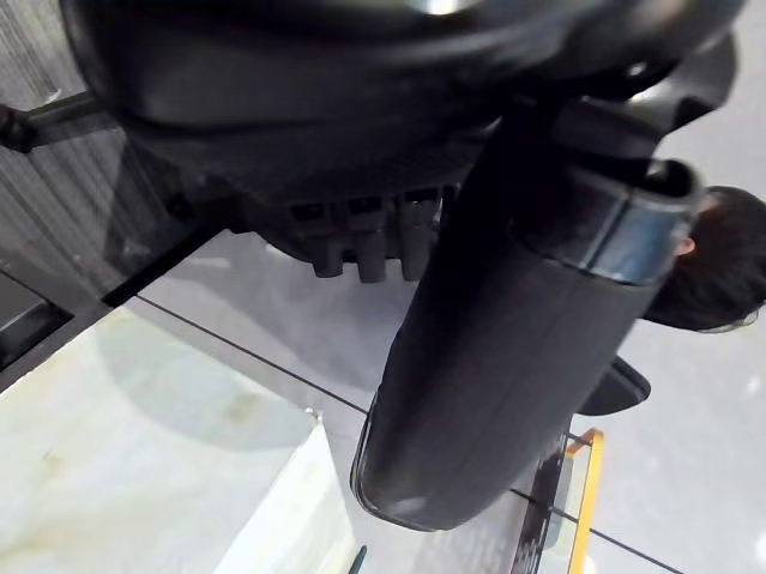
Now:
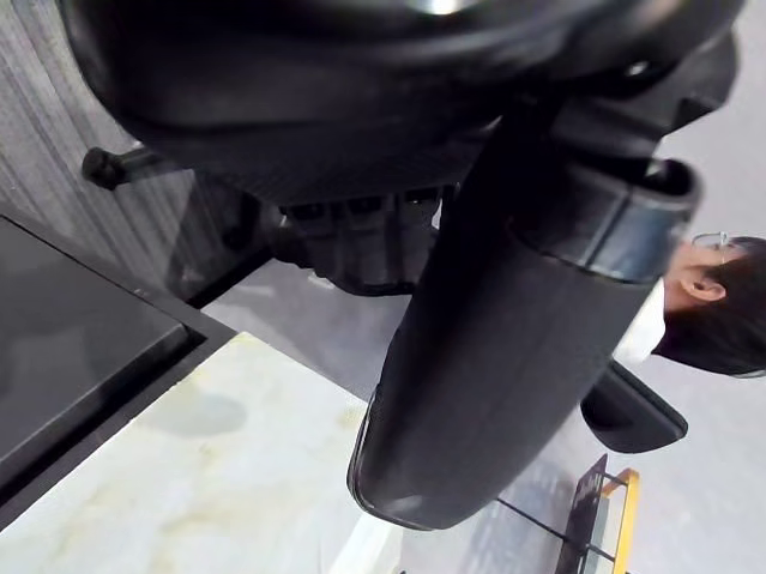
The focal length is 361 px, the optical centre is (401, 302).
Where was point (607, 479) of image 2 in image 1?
[571, 440]
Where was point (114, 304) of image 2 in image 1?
out of view
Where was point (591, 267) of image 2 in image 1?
on the gripper
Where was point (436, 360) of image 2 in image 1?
on the gripper
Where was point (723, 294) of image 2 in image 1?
[692, 247]
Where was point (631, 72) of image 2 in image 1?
on the gripper
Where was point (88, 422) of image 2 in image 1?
out of view
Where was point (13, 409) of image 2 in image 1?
out of view
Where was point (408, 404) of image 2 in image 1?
on the gripper
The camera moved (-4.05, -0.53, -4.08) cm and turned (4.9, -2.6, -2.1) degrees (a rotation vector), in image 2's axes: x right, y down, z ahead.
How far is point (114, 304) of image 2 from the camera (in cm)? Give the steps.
In image 1: out of view, so can't triangulate
Estimated depth ≈ 25.9 cm
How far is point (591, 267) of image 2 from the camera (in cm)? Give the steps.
In image 1: it moves with the camera, so can't triangulate
Estimated depth ≈ 4.6 cm
